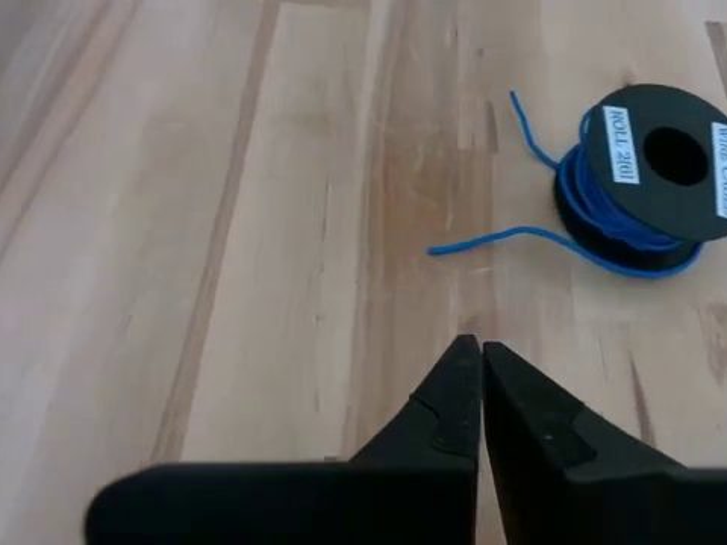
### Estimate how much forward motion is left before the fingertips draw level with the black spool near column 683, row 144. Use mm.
Looks like 91mm.

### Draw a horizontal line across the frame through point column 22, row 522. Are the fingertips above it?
Yes.

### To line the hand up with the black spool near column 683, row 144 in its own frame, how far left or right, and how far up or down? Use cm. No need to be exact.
Move the gripper 8cm to the right and 4cm up.

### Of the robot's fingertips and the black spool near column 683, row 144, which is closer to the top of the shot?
The black spool near column 683, row 144 is nearer the top of the shot than the robot's fingertips.

